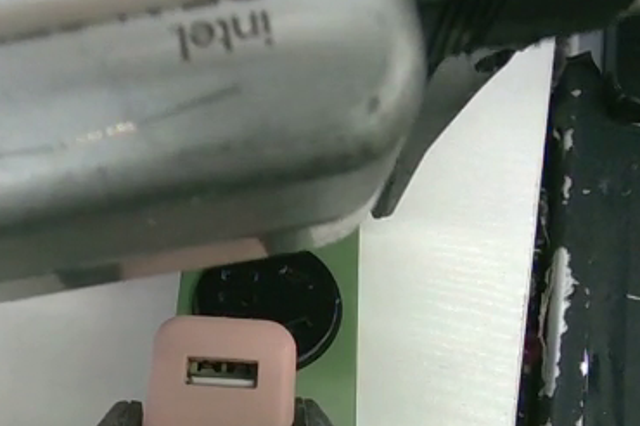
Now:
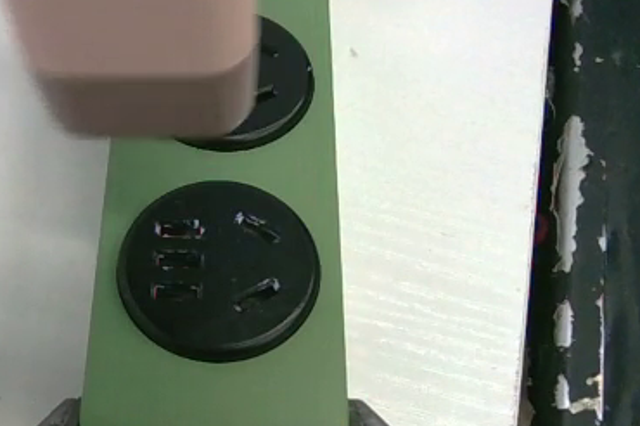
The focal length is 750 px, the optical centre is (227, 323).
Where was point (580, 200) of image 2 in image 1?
[564, 327]
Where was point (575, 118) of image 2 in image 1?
[562, 249]
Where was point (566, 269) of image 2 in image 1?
[549, 393]
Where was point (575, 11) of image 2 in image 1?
[565, 144]
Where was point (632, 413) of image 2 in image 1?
out of view
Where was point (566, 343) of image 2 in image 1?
out of view
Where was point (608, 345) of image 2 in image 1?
out of view
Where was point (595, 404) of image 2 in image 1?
out of view
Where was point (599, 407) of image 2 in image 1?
out of view
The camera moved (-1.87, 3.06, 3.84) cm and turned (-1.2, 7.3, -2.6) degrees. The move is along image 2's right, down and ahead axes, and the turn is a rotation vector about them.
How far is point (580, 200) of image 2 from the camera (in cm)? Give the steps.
Same point in image 1: (564, 327)
Lens distortion: small
Without the rotation = (564, 327) rotated by (1.2, -7.3, 2.6) degrees = (455, 324)
Parallax in x = 455 - 580 = -125 px
Pixels from centre = 455 - 227 = 228 px
Depth = (focal length × move right - pixels from centre × move ahead) / parallax = (750 × (-1.87) - 228 × 3.84) / (-125) = (-1402.5 - 875.52) / (-125) = -2278.02 / (-125) = 18.2 cm
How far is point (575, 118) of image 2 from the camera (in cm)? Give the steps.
Same point in image 1: (562, 249)
Lens distortion: small
Without the rotation = (562, 249) rotated by (1.2, -7.3, 2.6) degrees = (457, 249)
Parallax in y = 249 - 118 = 131 px
Pixels from centre = 249 - 323 = -74 px
Depth = (focal length × move down - pixels from centre × move ahead) / parallax = (750 × 3.06 - (-74) × 3.84) / 131 = (2295 - (-284.16)) / 131 = 2579.16 / 131 = 19.7 cm
